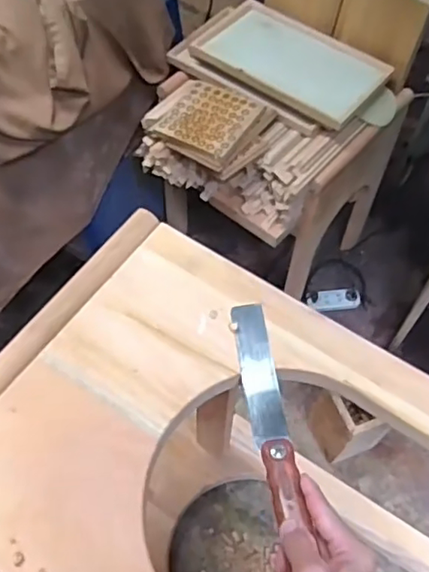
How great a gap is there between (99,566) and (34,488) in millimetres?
91

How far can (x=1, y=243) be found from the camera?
1.421 m

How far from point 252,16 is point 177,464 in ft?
3.863

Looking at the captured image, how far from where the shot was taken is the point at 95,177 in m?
1.516

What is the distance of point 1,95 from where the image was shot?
1.190 m

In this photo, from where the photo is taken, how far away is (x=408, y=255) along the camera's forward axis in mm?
1911

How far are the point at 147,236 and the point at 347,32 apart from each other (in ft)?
3.433

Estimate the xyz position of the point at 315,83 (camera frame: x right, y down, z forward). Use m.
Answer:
(0.241, -0.476, 1.427)

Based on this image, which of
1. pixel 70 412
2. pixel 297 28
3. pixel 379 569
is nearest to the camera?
pixel 70 412

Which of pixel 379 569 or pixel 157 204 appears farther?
pixel 157 204

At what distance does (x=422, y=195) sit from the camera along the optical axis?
81.18 inches

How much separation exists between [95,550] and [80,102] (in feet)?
3.369

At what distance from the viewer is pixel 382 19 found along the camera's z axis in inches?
54.96

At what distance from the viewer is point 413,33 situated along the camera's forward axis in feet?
4.477

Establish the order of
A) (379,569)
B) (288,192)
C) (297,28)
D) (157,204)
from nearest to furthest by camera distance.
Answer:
(379,569), (288,192), (297,28), (157,204)

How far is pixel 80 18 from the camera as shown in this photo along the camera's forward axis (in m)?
1.236

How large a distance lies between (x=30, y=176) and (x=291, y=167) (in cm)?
60.2

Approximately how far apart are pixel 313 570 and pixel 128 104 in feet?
4.287

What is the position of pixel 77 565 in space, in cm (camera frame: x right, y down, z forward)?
(-11.6, 23.6, 47.3)

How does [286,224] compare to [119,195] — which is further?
[119,195]

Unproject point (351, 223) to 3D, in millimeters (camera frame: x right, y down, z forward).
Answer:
(435, -195, 1868)

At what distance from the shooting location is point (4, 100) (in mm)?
1195

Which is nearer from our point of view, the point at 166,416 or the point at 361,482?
the point at 166,416
